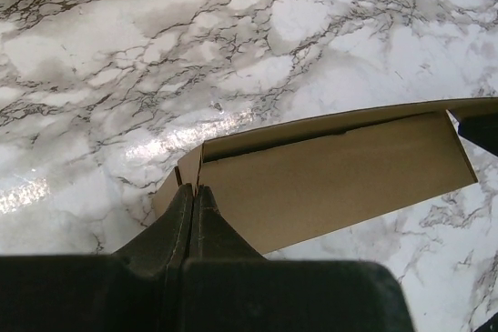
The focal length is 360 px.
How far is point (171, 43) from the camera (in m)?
0.274
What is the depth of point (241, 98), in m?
0.288
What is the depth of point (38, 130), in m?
0.232
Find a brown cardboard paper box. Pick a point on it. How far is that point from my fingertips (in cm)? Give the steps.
Where the fingertips would meet: at (196, 195), depth: about 14.9 cm
Brown cardboard paper box: at (295, 182), depth: about 17.7 cm
Forward = object depth - fingertip depth = 17.7 - 14.9 = 2.8 cm
Right of the fingertips: about 4.8 cm
Down from the fingertips: about -0.3 cm
Straight-line distance = sqrt(forward^2 + right^2 + down^2) = sqrt(2.8^2 + 4.8^2 + (-0.3)^2) = 5.6 cm
